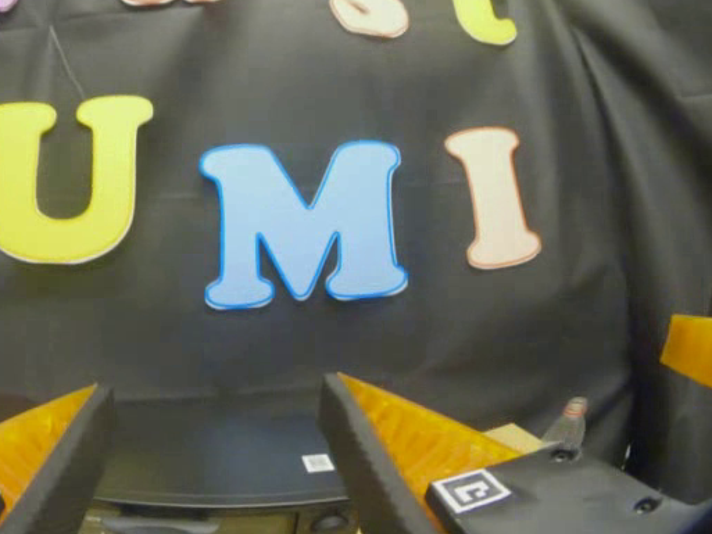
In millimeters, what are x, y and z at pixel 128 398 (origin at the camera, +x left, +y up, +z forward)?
(369, -280, 676)

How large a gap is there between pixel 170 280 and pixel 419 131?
0.57 m

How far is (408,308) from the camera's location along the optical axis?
840mm

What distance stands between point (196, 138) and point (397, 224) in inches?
15.98

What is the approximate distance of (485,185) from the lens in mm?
869

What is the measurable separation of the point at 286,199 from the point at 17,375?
0.60 metres

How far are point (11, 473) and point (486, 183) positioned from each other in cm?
90.0

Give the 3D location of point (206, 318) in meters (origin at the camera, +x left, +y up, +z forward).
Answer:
(0.248, -0.104, 0.724)

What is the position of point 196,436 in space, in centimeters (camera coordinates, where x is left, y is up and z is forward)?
(19.1, -26.9, 53.9)

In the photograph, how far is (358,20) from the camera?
2.584 ft

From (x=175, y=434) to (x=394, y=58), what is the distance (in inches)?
33.79

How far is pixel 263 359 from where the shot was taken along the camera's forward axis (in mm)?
764

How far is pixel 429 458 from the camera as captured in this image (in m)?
0.11

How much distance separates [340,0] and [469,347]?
2.730 ft

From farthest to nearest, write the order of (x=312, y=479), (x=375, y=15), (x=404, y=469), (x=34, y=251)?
(x=375, y=15) > (x=34, y=251) > (x=312, y=479) > (x=404, y=469)

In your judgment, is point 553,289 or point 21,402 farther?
point 553,289

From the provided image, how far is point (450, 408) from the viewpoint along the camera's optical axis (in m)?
0.86

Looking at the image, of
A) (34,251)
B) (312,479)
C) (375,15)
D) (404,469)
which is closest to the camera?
(404,469)

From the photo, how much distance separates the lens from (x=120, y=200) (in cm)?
64.7

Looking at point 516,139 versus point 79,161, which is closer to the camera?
point 79,161

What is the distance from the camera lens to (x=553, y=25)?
924mm

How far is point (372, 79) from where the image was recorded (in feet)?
2.64
